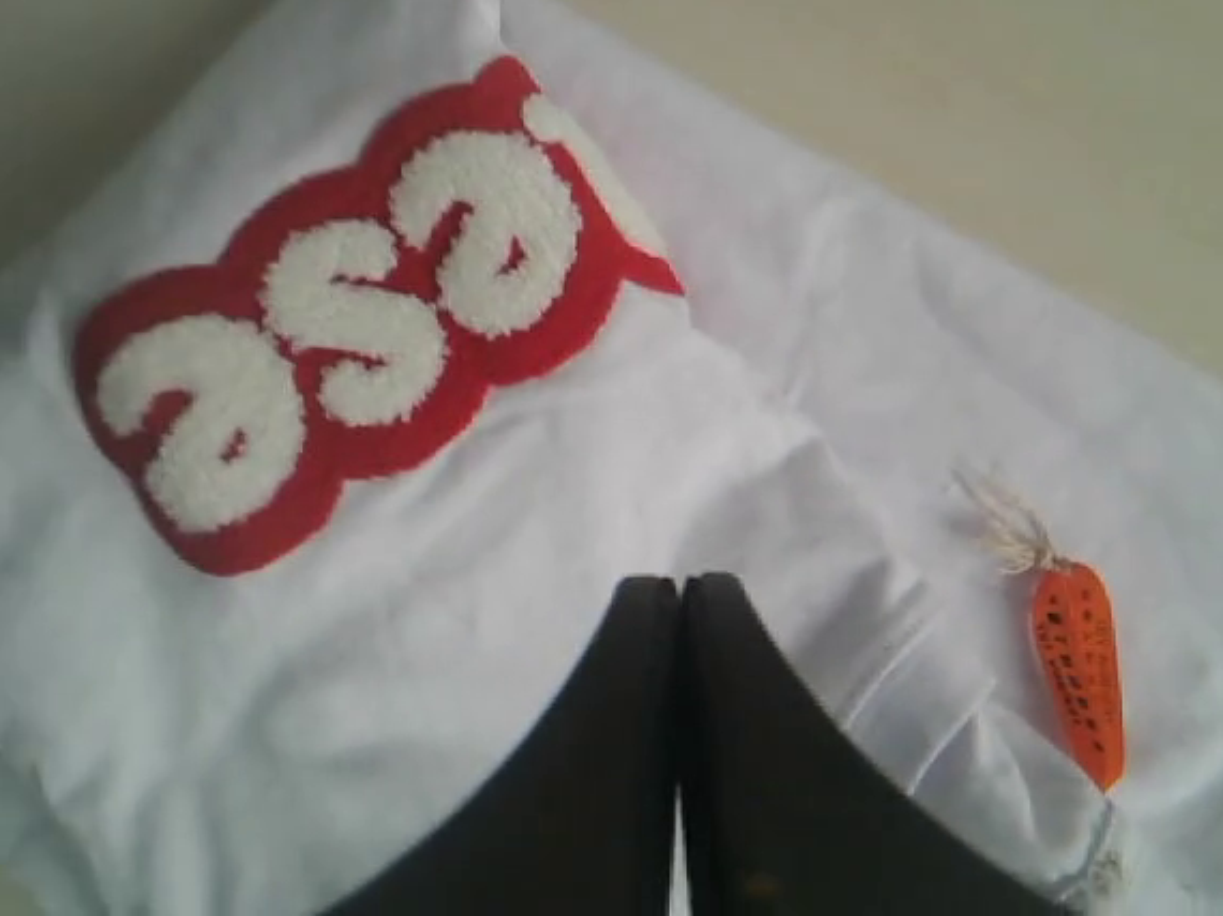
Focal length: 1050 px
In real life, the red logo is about 0.136 m long.
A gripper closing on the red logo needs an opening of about 0.075 m.
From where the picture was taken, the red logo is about 0.258 m away.
